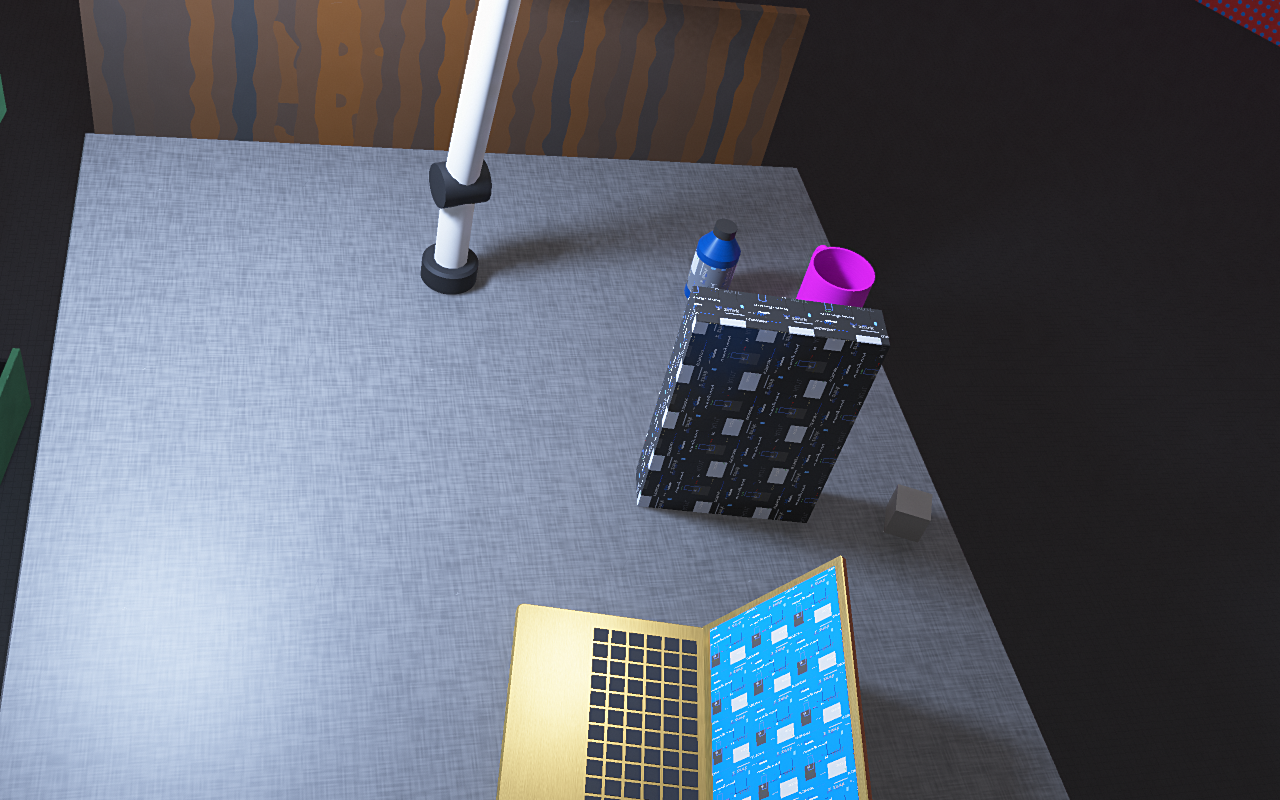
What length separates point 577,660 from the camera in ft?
4.385

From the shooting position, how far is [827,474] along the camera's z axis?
147.9 cm

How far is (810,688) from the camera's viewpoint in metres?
1.236

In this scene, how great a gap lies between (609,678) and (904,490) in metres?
0.450

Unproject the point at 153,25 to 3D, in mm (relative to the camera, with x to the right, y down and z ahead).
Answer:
(-687, -529, 1833)

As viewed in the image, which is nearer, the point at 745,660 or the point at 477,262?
the point at 745,660

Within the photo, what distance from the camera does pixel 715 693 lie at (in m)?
1.327

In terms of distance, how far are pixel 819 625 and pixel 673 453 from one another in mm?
273

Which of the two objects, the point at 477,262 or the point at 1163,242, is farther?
the point at 1163,242

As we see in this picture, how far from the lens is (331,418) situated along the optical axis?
1.508m

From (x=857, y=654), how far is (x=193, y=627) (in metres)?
0.698

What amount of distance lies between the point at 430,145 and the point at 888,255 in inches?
54.64

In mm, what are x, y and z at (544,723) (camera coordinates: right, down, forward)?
(-94, 319, 1280)

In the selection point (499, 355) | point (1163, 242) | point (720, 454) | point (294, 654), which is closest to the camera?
point (294, 654)

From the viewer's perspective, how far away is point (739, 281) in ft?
6.000

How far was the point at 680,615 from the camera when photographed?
1.416 m

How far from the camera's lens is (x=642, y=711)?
1311 millimetres
